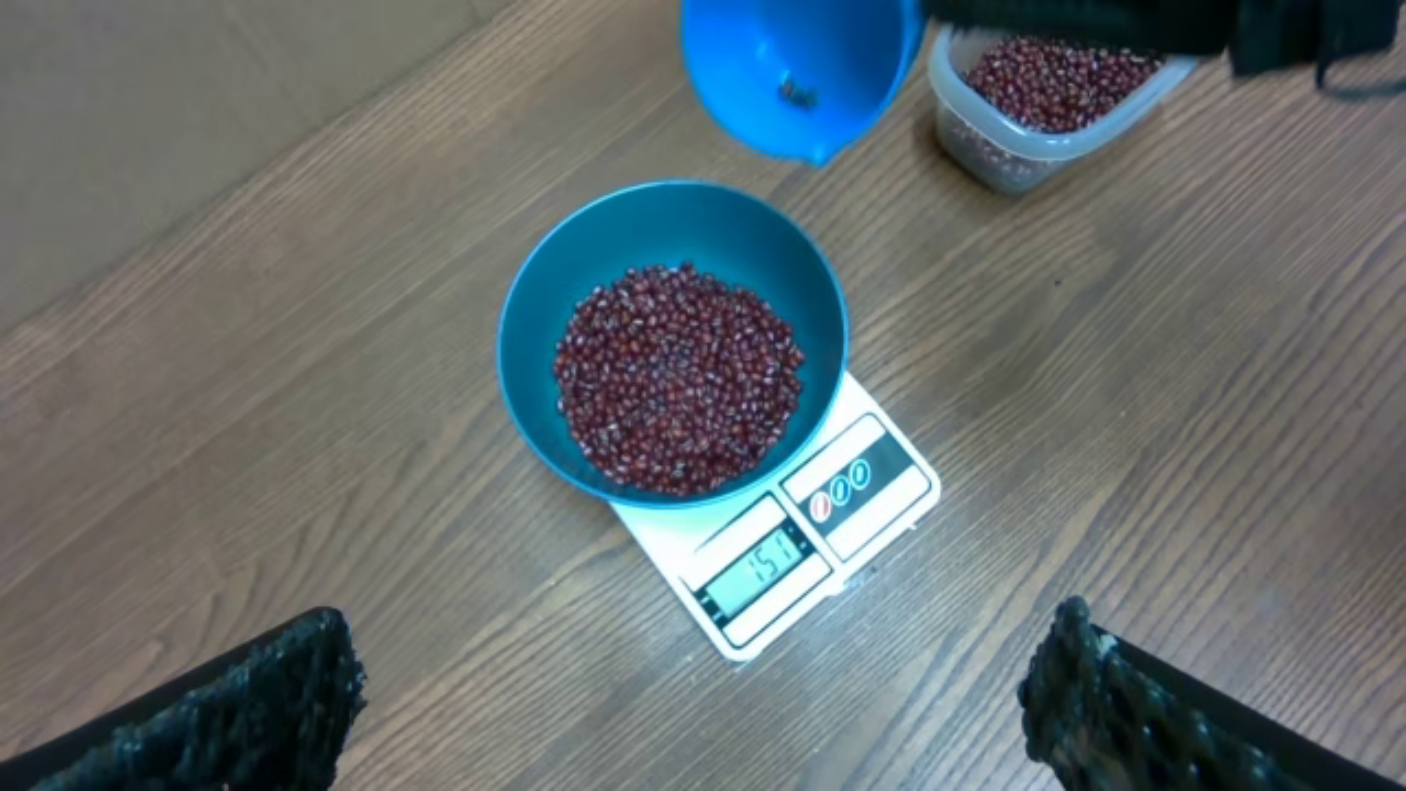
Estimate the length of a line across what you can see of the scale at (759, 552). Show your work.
Physical size ≈ 15.4 cm
Edges: (672, 589), (893, 423)
Size in pixels = √((893 − 672)² + (589 − 423)²) = 276 px
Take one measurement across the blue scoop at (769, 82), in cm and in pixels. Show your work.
Physical size ≈ 8.0 cm
Edges: (693, 82), (901, 82)
Size in pixels = 901 − 693 = 208 px
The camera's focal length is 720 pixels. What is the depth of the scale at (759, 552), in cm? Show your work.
Depth = focal length × physical size / size in pixels = 720 × 15.4 / 276 = 40.2 cm
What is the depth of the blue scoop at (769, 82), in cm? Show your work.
Depth = focal length × physical size / size in pixels = 720 × 8.0 / 208 = 27.7 cm
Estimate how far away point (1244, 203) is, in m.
0.455
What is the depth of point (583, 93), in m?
0.519
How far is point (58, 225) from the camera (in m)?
0.459
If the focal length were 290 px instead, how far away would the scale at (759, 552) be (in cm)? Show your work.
Depth = focal length × physical size / size in pixels = 290 × 15.4 / 276 = 16.2 cm
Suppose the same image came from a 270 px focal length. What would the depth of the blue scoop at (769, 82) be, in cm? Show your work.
Depth = focal length × physical size / size in pixels = 270 × 8.0 / 208 = 10.4 cm
